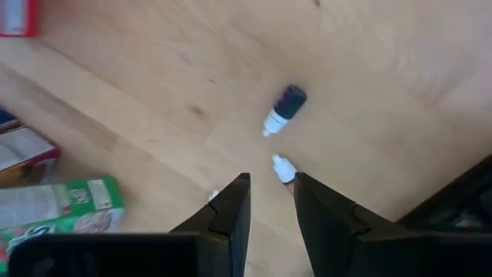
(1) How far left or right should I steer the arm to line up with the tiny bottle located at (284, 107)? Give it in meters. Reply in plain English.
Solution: The left-right offset of the tiny bottle located at (284, 107) with respect to the end effector is 0.018 meters right.
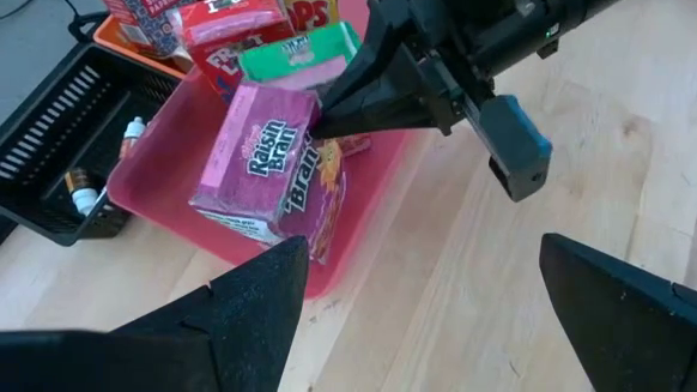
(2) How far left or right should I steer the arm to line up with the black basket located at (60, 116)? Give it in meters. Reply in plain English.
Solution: The left-right offset of the black basket located at (60, 116) with respect to the end effector is 0.298 meters left.
